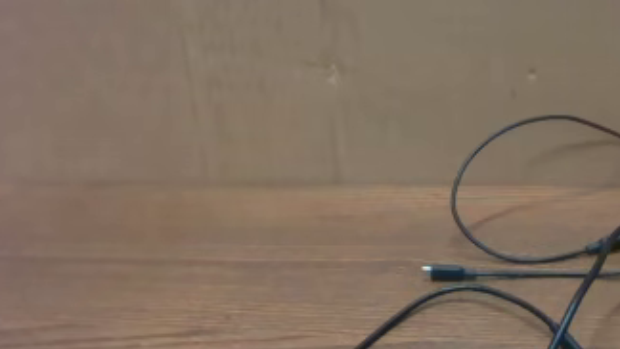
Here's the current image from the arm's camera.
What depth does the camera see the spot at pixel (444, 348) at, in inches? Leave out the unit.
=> 15.2
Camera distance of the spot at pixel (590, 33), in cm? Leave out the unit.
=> 53.7
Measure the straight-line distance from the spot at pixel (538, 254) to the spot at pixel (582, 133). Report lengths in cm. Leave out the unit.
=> 15.9
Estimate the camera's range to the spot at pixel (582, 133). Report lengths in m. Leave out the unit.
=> 0.568
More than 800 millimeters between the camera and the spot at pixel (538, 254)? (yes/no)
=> No
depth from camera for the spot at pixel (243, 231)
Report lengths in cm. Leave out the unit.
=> 58.7
